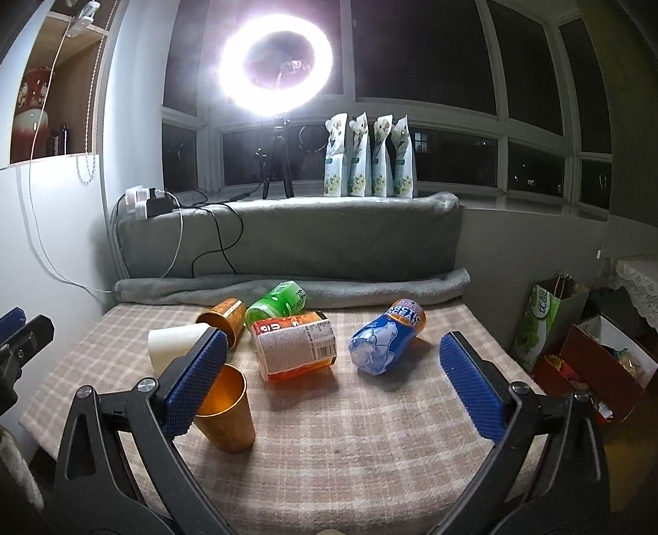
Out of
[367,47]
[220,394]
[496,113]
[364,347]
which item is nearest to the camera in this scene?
[220,394]

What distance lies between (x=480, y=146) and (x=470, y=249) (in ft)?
3.39

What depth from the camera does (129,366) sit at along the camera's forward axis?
0.30 metres

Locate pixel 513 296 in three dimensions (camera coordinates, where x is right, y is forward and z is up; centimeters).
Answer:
(49.1, 55.6, -8.2)

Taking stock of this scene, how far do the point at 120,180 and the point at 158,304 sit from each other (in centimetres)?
38.8

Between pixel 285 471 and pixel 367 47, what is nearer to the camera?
pixel 285 471

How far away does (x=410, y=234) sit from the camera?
0.50 metres

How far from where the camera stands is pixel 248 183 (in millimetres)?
1234

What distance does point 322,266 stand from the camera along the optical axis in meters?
0.52

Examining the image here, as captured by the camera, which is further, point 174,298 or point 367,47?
point 367,47

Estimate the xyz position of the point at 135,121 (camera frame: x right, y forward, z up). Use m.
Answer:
(-0.602, 0.525, 0.442)

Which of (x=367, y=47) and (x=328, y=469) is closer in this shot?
(x=328, y=469)

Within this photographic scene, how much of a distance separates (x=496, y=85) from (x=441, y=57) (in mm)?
368

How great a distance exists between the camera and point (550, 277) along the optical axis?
0.54 metres

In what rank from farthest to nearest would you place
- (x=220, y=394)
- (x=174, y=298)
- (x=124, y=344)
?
(x=174, y=298), (x=124, y=344), (x=220, y=394)

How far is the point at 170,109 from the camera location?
715mm

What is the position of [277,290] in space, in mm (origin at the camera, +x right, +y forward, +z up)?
(-90, 444, -40)

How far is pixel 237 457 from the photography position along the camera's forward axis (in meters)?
0.20

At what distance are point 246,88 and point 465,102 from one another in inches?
47.18

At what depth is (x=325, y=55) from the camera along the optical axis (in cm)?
43.9

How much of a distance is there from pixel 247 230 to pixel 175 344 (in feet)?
0.91

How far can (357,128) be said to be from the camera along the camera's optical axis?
601 mm

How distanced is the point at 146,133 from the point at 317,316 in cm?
81.1
